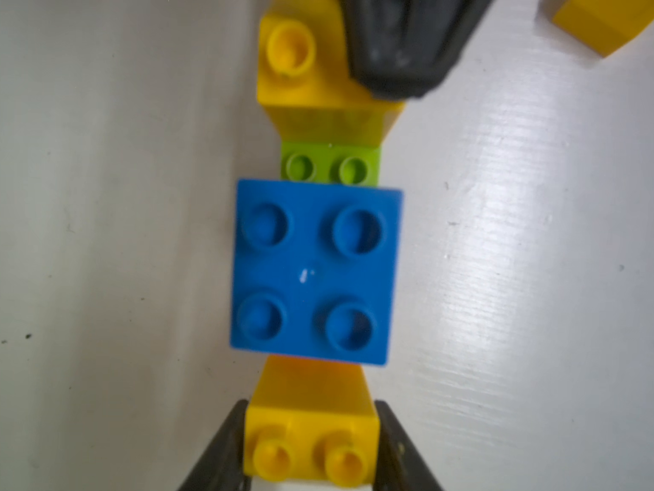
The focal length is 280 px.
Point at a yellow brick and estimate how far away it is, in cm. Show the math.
Pixel: (311, 418)
Edges: (246, 415), (379, 427)
Apparent size = sqrt((379 - 246)^2 + (427 - 415)^2) = 134 px
Physical size ≈ 3.3 cm
Distance = focal length * physical size / apparent size = 280 * 3.3 / 134 = 6.9 cm
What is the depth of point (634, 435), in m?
0.141
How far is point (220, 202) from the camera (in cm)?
15.4
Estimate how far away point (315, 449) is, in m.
0.071
